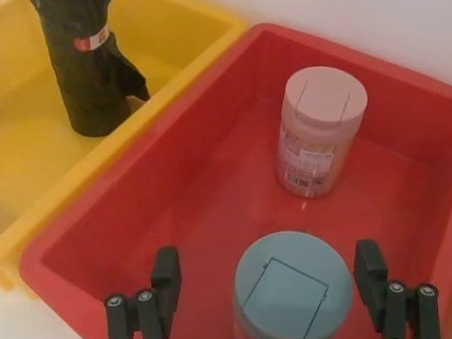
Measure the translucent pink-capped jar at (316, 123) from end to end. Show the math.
Physical span ≈ 9.0 cm
Endpoints: (293, 193), (335, 68)
Span in pixels = √((335 − 293)² + (193 − 68)²) = 132 px
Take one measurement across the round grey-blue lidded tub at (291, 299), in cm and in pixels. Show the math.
Physical span ≈ 4.8 cm
Endpoints: (234, 286), (351, 286)
Span in pixels = 351 − 234 = 117 px
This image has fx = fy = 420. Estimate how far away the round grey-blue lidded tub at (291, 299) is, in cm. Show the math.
Depth = focal length × physical span / span in pixels = 420 × 4.8 / 117 = 17.2 cm
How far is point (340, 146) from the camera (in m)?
0.257
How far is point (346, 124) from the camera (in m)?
0.243
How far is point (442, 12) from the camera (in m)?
0.279
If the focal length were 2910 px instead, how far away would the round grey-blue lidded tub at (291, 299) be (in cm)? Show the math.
Depth = focal length × physical span / span in pixels = 2910 × 4.8 / 117 = 119.4 cm
